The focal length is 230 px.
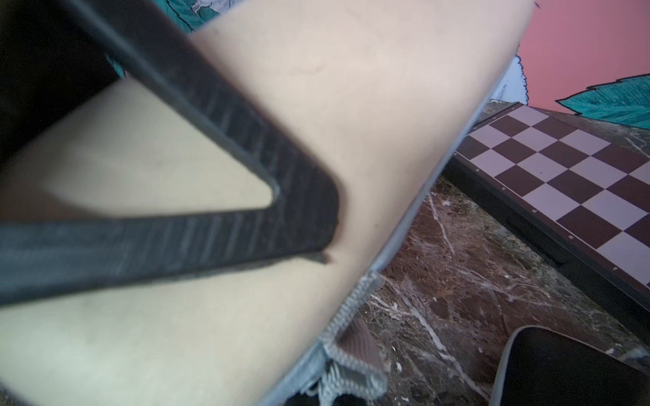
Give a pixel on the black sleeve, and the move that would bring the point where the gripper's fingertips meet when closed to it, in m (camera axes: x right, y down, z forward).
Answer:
(569,373), offset (0.151, 0.043, 0.043)

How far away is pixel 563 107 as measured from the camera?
1.164 feet

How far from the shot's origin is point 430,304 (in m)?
0.213

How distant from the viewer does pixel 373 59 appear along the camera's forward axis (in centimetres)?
6.1

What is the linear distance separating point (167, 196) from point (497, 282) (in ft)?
0.876

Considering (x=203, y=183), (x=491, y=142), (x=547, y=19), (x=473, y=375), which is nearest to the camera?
(x=203, y=183)

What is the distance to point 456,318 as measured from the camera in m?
0.203

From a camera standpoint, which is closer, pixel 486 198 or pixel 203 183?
pixel 203 183

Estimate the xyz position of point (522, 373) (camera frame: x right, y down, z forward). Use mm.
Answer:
(130, 100, 147)

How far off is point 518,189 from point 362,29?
0.258m

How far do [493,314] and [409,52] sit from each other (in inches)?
8.90

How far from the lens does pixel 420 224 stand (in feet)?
0.857

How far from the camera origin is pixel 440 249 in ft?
0.792

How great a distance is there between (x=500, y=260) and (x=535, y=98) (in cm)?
31.0

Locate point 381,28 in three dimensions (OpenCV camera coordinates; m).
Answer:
(0.016, -0.045, 0.062)

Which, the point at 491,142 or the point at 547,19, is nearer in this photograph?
the point at 491,142

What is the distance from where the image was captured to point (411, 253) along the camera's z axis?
0.798 ft

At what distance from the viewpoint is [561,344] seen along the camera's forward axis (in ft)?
0.491
